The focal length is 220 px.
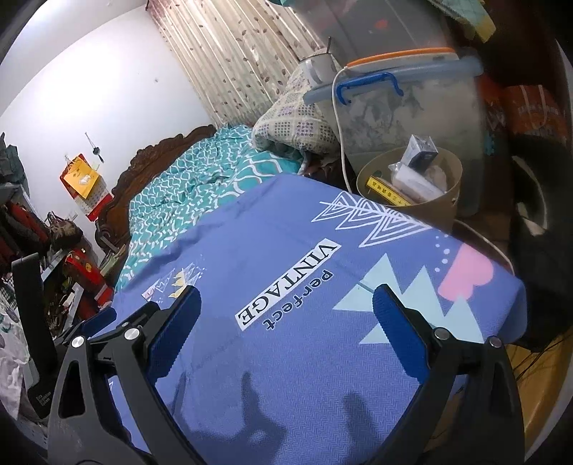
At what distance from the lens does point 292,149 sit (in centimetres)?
82.6

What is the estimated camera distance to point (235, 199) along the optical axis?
0.633 m

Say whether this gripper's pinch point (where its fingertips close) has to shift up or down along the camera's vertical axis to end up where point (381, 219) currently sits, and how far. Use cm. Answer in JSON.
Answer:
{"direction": "up", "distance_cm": 5.1}

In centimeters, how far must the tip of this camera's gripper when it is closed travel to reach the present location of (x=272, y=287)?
17.5

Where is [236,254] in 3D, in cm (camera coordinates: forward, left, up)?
(42.3, 9.7, -4.7)

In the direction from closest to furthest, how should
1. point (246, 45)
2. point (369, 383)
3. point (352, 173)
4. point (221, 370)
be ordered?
1. point (369, 383)
2. point (221, 370)
3. point (352, 173)
4. point (246, 45)

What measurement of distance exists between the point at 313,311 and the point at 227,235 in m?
0.342

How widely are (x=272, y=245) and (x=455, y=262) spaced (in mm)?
287

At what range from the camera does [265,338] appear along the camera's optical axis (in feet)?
0.769

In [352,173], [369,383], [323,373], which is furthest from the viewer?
[352,173]

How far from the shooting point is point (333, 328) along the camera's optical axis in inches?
8.11

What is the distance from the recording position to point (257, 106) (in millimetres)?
1634

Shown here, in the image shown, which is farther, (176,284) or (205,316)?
(176,284)

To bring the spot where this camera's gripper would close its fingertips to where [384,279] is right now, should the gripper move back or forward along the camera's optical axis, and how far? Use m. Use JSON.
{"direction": "forward", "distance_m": 0.090}

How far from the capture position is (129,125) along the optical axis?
67.14 inches

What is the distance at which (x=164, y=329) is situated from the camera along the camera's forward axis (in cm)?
7.0

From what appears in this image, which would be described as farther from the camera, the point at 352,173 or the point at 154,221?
the point at 154,221

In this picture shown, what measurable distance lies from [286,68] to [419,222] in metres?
1.400

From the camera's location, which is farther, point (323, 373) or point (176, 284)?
point (176, 284)

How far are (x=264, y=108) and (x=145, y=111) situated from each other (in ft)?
4.561

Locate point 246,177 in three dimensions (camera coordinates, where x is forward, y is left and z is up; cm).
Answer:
(77.1, 14.5, 18.8)

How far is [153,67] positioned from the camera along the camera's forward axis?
1645mm

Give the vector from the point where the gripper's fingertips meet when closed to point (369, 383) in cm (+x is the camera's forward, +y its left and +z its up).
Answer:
(1.5, -6.9, -9.3)

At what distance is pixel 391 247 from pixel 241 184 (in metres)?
0.608

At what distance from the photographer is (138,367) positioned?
46mm

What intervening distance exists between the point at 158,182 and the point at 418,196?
7.074 feet

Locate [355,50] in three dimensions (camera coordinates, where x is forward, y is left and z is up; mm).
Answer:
(381, -166, 431)
